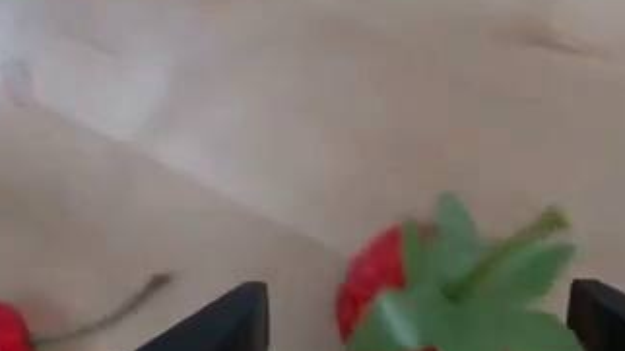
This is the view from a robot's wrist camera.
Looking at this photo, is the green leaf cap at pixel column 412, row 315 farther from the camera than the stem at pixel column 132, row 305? No
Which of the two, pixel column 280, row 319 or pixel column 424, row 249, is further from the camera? Pixel column 280, row 319
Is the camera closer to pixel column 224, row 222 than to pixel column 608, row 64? No
